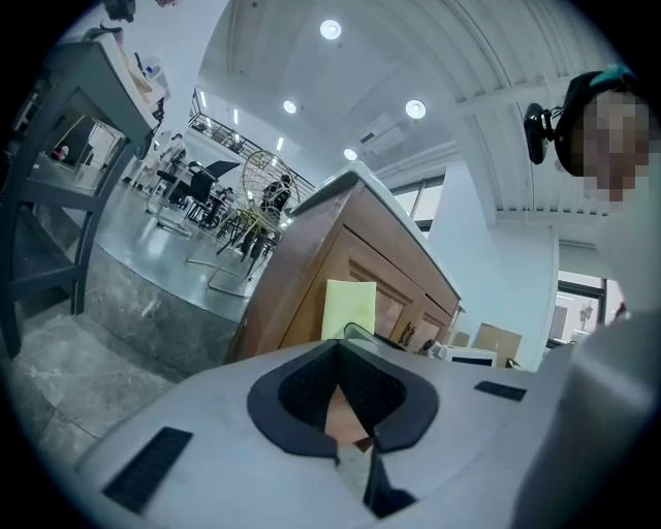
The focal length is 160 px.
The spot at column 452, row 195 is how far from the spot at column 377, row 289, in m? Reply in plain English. It comes to 3.98 metres.
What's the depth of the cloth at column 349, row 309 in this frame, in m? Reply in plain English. About 0.21 metres from the camera.
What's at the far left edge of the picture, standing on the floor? It's a grey piece of furniture with legs and a lower shelf, like a table or cart.
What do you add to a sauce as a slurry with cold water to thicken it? Cornstarch
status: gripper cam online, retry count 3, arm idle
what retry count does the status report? 3 retries
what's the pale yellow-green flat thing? It looks like a folded cloth or a sheet of paper.
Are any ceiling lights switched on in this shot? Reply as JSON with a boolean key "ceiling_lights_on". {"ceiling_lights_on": true}
